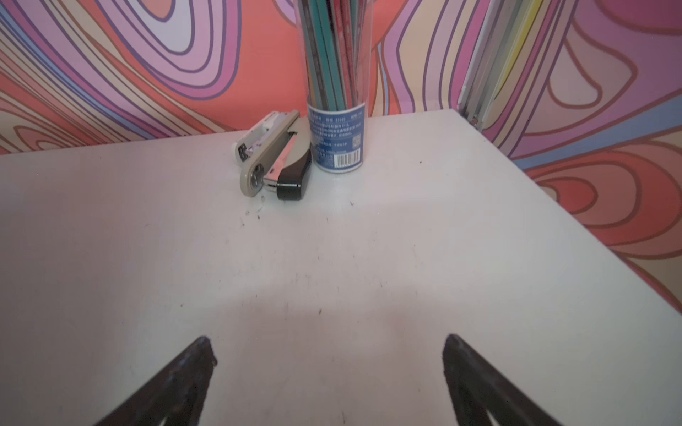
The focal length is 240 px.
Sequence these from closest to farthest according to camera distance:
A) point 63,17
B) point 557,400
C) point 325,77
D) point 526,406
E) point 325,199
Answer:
point 526,406, point 557,400, point 325,77, point 325,199, point 63,17

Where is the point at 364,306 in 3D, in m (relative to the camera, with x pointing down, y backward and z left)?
(0.064, -0.174, -0.025)

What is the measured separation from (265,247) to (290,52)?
286 millimetres

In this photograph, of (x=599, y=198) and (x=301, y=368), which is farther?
(x=599, y=198)

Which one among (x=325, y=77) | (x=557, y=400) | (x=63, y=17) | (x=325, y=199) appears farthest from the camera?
(x=63, y=17)

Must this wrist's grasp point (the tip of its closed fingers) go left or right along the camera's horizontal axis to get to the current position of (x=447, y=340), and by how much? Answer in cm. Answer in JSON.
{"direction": "right", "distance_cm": 4.5}

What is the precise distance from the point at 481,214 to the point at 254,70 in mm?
356

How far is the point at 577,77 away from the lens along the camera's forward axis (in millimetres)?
282

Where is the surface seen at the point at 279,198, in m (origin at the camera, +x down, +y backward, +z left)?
(-0.014, -0.250, 0.054)

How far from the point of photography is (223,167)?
30.0cm

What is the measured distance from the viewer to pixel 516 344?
155mm

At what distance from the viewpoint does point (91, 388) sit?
0.145 m

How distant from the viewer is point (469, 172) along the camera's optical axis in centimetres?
27.5

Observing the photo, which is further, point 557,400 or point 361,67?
point 361,67

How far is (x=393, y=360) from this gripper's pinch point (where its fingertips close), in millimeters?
76

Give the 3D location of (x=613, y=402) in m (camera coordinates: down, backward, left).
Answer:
(0.100, -0.135, -0.160)

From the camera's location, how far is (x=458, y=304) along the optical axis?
17.3 cm

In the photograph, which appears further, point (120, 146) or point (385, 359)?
point (120, 146)

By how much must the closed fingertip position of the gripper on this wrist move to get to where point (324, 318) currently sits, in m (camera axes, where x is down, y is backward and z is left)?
(0.019, -0.074, 0.005)

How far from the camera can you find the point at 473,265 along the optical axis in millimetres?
194

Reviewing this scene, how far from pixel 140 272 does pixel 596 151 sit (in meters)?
0.485

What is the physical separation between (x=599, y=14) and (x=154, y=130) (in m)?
0.595

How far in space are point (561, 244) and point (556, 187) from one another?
0.572 feet

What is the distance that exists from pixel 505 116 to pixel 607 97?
0.441 feet

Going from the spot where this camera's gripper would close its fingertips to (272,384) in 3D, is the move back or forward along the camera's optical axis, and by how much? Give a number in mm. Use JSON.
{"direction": "forward", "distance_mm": 48}

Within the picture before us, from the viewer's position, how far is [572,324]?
0.163 meters

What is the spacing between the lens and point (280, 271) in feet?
0.643
